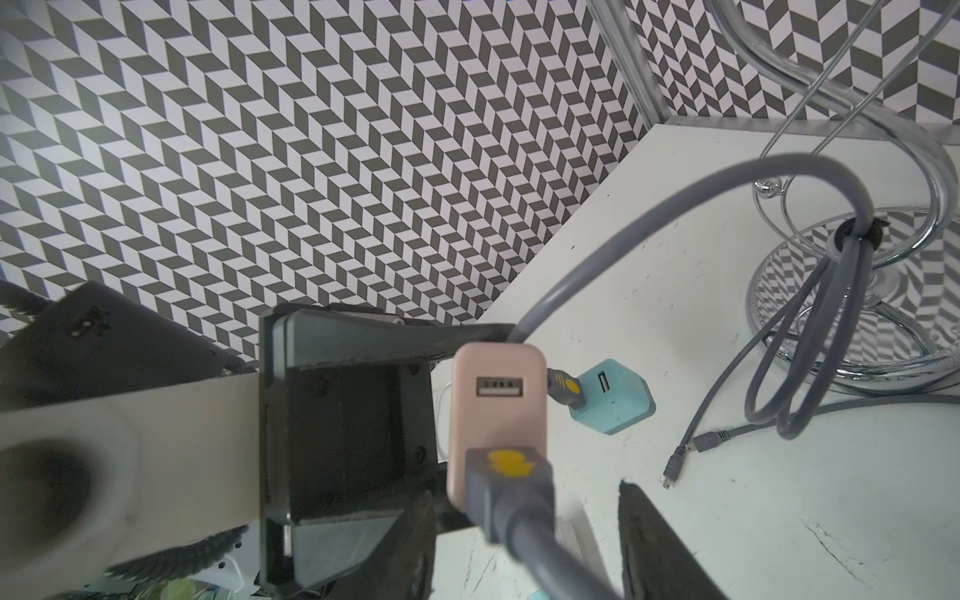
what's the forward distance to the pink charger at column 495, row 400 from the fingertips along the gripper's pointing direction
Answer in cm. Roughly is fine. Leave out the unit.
1
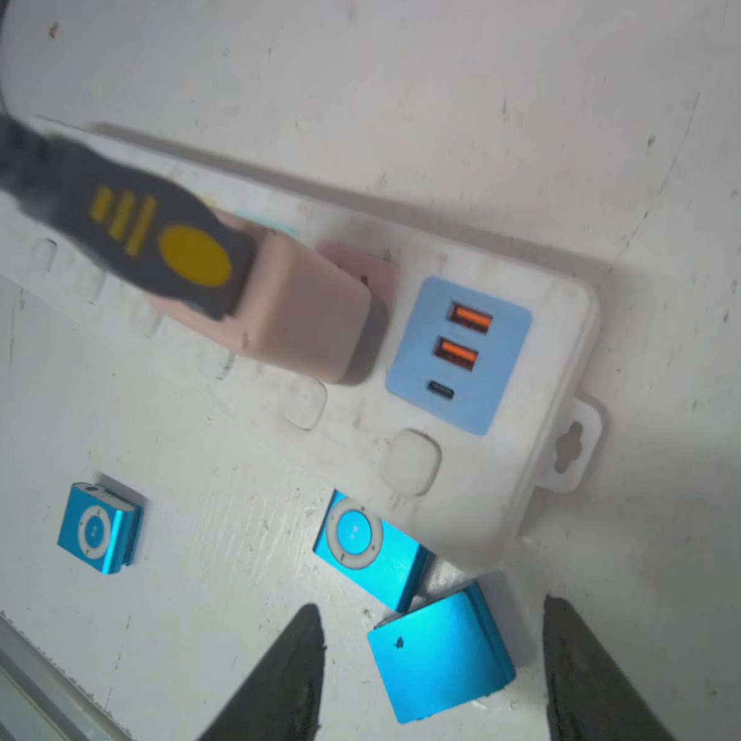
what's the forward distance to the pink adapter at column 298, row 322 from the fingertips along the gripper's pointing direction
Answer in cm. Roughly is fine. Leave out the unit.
3
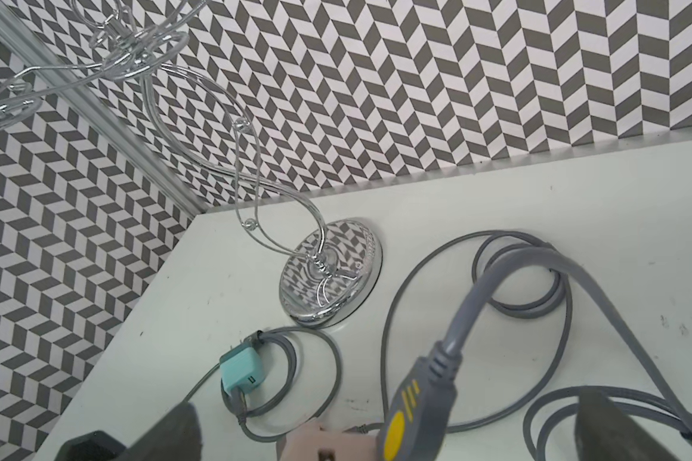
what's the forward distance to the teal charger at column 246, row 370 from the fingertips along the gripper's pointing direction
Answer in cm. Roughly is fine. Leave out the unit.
24
